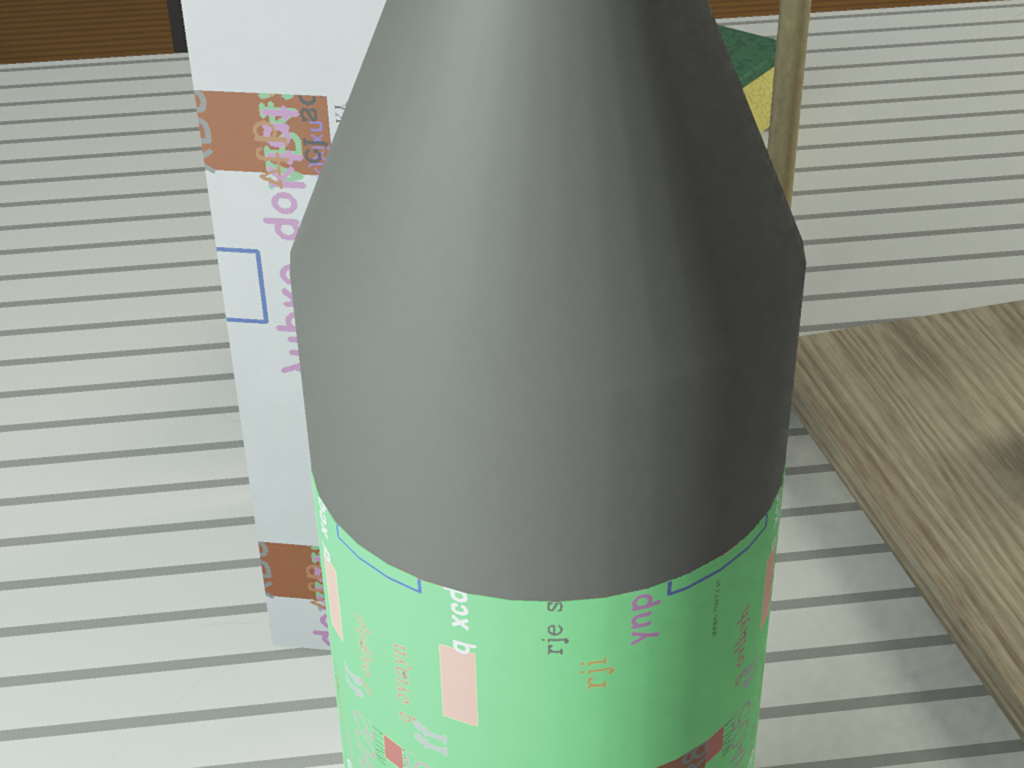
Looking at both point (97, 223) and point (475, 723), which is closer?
point (475, 723)

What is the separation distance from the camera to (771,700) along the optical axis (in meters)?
0.411

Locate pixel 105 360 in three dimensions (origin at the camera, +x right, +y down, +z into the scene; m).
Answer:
(-0.140, -0.008, 0.545)

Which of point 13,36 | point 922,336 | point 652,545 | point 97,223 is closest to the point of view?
point 652,545

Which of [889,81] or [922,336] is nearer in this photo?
[922,336]

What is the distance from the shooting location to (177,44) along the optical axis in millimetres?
2466

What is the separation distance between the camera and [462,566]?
0.224 m

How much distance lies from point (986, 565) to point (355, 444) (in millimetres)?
265

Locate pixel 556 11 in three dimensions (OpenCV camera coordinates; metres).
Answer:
(0.005, -0.046, 0.194)

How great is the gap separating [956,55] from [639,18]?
0.587 metres

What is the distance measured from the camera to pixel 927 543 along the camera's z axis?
0.444 meters

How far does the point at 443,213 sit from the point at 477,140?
1.0 cm

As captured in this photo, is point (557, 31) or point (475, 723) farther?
point (475, 723)

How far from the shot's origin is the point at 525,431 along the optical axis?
20.8 centimetres

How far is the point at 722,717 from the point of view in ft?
0.838

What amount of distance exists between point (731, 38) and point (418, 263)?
1.640ft

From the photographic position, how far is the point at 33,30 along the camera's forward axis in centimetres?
309.0

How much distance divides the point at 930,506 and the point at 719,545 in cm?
24.4

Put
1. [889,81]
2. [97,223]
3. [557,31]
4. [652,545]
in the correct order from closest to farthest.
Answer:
[557,31]
[652,545]
[97,223]
[889,81]

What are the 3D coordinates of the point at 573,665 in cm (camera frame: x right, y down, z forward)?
(0.9, 4.1, 23.2)

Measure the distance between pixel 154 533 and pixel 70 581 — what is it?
0.095 ft

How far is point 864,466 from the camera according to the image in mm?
473

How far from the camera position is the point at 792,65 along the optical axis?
0.467 m
